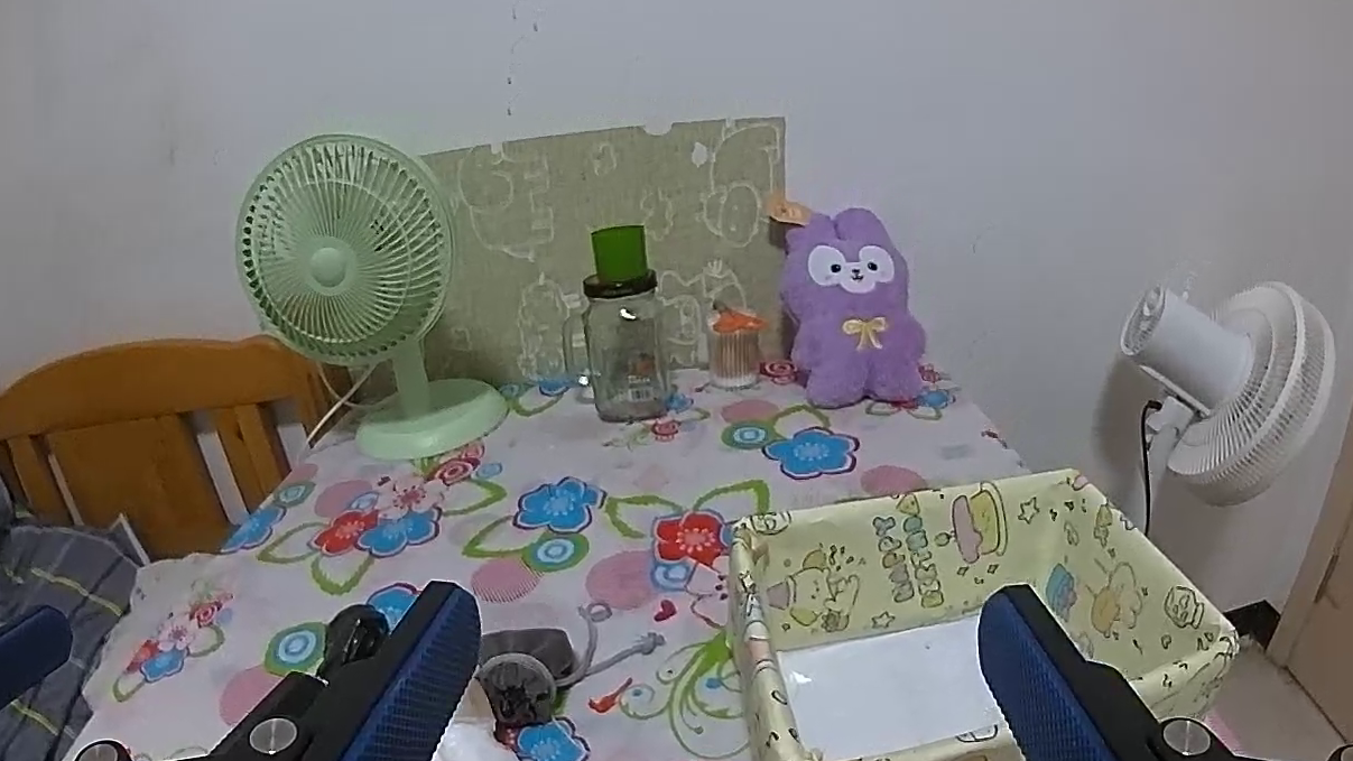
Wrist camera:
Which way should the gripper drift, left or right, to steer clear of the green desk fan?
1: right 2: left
1
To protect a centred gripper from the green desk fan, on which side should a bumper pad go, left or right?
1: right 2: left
2
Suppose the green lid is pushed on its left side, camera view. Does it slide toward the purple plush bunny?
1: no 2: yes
2
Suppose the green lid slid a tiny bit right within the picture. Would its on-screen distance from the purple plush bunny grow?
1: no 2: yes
1
